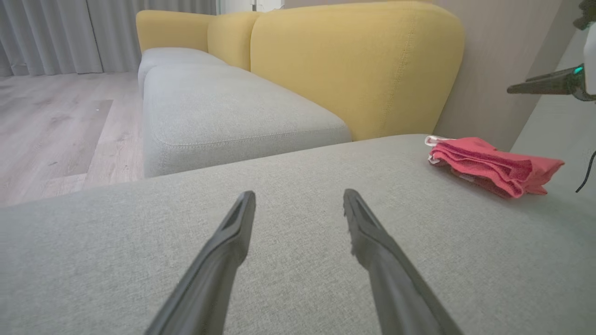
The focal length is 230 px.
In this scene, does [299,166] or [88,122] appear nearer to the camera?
[299,166]

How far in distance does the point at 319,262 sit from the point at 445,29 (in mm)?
739

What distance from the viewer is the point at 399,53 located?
593 millimetres

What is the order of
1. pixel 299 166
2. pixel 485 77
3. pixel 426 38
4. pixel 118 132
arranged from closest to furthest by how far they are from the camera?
1. pixel 299 166
2. pixel 426 38
3. pixel 485 77
4. pixel 118 132

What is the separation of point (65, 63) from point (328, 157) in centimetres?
364.2

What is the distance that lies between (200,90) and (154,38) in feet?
6.756

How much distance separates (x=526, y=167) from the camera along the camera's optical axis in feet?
0.937

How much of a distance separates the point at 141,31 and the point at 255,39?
1.554 meters

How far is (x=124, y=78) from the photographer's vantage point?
2432mm

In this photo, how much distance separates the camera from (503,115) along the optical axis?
0.670 metres

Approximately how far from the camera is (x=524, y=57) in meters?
0.597

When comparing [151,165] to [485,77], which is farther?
[485,77]

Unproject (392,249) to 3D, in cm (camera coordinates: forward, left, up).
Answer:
(6.9, -2.9, -2.2)

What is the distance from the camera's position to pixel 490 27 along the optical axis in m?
0.646

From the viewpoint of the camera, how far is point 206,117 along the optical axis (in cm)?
55.5

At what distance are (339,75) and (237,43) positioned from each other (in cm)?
106.9

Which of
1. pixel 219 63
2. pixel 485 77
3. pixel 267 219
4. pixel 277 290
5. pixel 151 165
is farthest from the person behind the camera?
pixel 219 63

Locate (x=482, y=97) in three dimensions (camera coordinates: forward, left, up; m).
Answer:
(0.703, -0.587, 0.255)

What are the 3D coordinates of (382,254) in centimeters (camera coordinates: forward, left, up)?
(6.9, -2.6, -2.3)

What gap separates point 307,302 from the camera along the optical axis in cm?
16.4

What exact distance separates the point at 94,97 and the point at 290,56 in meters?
1.831

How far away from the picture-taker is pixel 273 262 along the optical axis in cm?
19.0

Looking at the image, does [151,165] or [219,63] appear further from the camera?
[219,63]
